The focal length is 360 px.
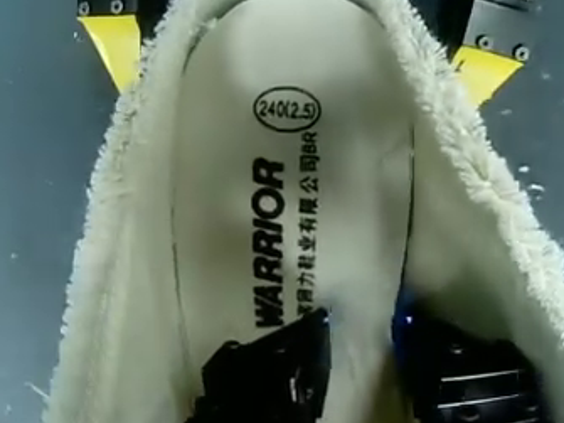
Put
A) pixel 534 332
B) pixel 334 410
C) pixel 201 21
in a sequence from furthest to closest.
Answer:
pixel 334 410 > pixel 201 21 > pixel 534 332

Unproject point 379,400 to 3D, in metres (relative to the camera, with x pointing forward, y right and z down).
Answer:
(0.100, 0.028, 0.061)

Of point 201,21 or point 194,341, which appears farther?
point 194,341

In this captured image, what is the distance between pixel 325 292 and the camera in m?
0.102

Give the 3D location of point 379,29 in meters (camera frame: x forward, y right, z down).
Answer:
(0.083, 0.024, -0.048)

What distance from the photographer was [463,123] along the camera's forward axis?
0.062m

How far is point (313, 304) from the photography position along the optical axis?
103 mm

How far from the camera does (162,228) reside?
3.84 inches

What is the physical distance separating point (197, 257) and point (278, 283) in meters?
0.025

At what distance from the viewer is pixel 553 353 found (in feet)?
0.169

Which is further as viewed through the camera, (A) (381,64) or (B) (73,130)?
(B) (73,130)

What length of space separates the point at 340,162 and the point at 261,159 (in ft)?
0.070

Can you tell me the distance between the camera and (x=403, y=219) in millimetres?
95

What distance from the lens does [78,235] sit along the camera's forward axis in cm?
12.5

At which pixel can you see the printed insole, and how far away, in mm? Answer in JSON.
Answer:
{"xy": [297, 181], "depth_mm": 97}

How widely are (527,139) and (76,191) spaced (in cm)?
17.4

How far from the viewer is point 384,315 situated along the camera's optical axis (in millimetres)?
102
